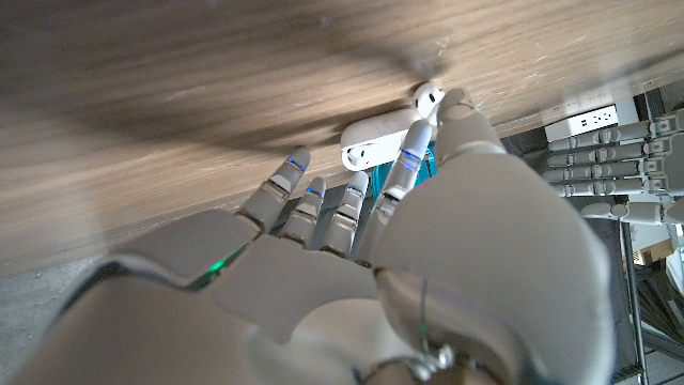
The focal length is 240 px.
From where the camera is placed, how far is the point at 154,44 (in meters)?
0.061

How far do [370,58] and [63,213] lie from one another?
0.244 meters

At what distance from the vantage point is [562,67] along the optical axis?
0.613 feet

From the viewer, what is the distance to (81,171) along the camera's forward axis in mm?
120

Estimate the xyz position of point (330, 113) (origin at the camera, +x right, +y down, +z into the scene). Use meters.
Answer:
(-0.009, -0.047, 0.140)

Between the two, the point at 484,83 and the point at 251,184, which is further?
the point at 251,184

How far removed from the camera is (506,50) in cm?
12.6

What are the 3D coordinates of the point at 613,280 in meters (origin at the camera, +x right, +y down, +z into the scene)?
(0.903, 0.249, 0.801)

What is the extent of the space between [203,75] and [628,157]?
1.494 ft

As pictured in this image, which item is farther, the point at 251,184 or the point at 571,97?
the point at 571,97

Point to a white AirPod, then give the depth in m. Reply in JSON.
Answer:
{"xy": [429, 96], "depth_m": 0.132}

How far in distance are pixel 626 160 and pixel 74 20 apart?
0.477 metres

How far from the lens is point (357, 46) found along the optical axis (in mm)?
86

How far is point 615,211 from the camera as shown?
27.9 centimetres

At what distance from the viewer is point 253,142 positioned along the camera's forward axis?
149mm

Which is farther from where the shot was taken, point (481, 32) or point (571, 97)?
point (571, 97)

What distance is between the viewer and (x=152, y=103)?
0.084 m

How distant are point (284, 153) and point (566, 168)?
393mm
